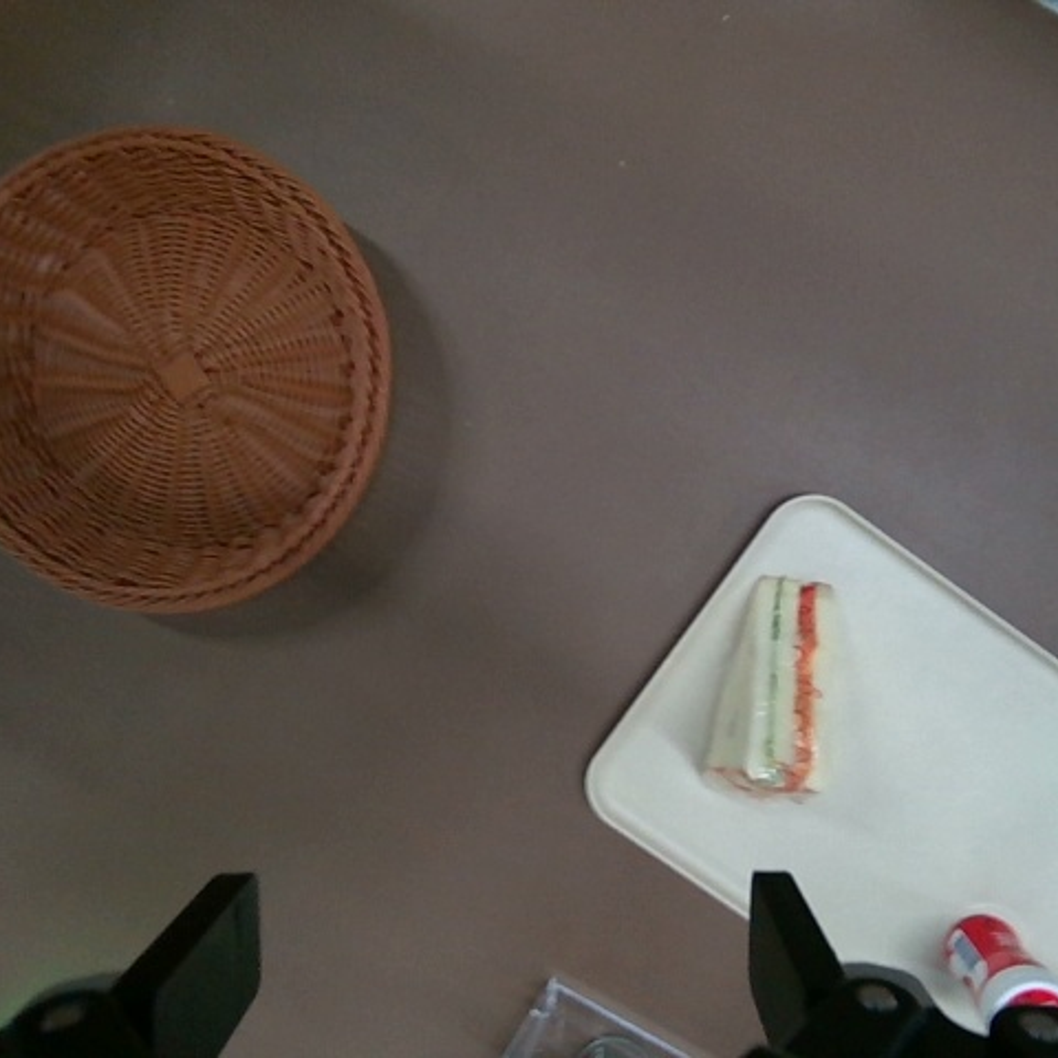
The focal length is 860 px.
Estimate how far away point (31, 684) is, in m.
0.588
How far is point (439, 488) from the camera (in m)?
0.569
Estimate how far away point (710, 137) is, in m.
0.547
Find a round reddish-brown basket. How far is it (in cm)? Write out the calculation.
Location: (159, 353)
Opposite edges: (155, 128), (155, 609)
Size in the image = 609 - 128 = 481 px
True size ~ 28.8 cm
Distance from the camera = focal length * true size / size in the image = 860 * 28.8 / 481 = 51.5 cm
